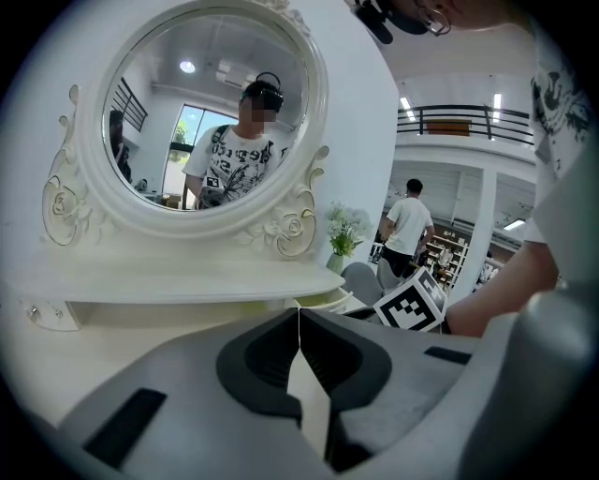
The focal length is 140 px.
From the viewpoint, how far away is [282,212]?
1.077 ft

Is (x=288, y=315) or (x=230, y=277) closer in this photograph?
(x=288, y=315)

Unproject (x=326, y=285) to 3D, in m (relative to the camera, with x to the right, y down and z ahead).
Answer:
(0.059, 0.102, 0.303)

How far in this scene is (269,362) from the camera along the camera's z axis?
68 mm

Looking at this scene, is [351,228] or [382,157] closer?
[351,228]

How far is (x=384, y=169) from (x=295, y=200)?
63.4 cm

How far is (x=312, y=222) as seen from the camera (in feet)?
1.270

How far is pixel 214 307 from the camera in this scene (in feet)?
0.835

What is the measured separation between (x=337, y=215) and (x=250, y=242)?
0.758 ft

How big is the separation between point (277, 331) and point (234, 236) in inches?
9.90

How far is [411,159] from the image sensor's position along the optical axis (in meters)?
2.060

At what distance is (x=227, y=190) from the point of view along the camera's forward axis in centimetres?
26.8

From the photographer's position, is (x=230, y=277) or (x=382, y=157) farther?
(x=382, y=157)

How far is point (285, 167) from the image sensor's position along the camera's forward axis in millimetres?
293

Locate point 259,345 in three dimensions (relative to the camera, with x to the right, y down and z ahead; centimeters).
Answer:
(-2.1, 5.6, 6.3)

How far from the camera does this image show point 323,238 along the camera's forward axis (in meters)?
0.441

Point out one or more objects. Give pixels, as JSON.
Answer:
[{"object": "oval mirror", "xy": [206, 103]}]

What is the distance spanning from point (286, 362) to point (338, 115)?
580 mm
